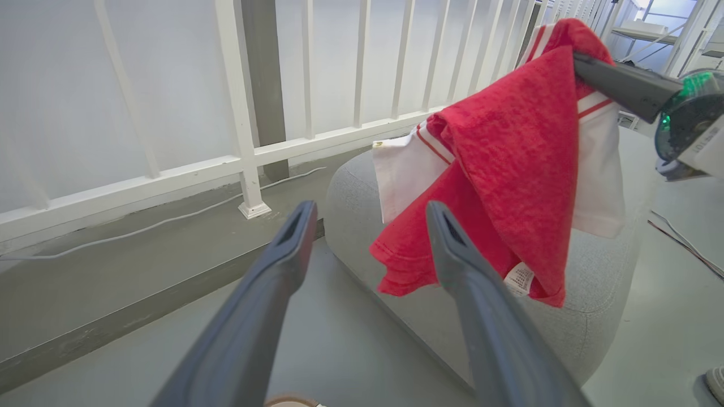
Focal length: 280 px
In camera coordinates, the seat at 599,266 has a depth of 37.6 centimeters.
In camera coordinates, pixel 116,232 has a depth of 71.8 centimeters.
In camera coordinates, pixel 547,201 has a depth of 21.2 centimeters.
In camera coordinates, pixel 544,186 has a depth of 21.0 centimeters.
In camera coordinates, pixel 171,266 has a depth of 63.9 centimeters.
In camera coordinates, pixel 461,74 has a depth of 127.5 centimeters.
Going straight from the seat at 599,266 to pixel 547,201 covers 27.0 centimeters.
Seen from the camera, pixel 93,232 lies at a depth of 71.1 centimeters.
